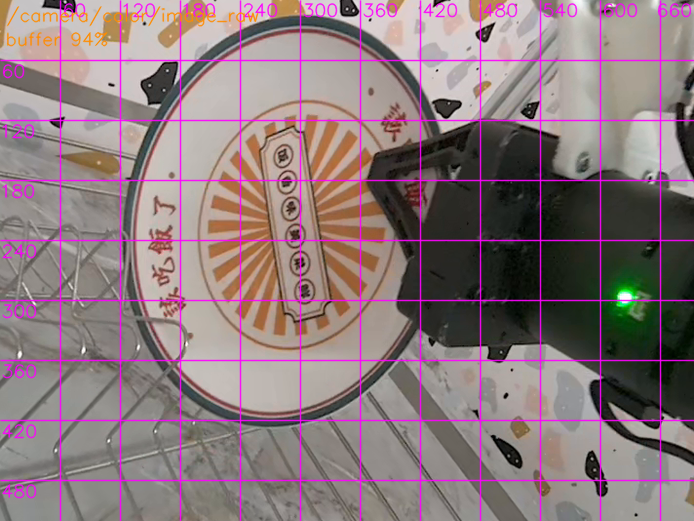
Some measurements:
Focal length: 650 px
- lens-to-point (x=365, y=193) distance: 0.299 m.
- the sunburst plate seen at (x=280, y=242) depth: 0.318 m.
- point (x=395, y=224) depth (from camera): 0.278 m.
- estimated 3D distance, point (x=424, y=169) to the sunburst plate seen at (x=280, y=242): 0.083 m.
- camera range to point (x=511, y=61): 0.829 m.
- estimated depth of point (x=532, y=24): 0.804 m.
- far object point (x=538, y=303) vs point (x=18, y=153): Point (x=18, y=153).
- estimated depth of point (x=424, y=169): 0.273 m.
